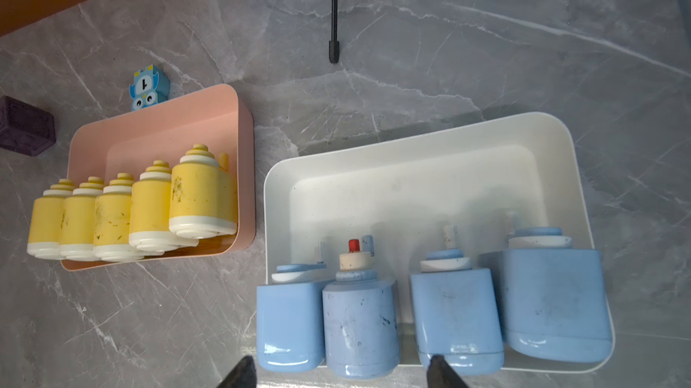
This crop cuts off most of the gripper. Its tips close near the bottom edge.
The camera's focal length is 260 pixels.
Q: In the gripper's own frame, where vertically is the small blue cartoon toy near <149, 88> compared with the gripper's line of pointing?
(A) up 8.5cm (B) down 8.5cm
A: A
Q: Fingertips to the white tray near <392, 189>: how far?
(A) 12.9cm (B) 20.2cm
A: B
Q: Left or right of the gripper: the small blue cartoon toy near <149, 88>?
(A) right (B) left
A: B
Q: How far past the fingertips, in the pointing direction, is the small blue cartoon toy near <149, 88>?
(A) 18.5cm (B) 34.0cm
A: B
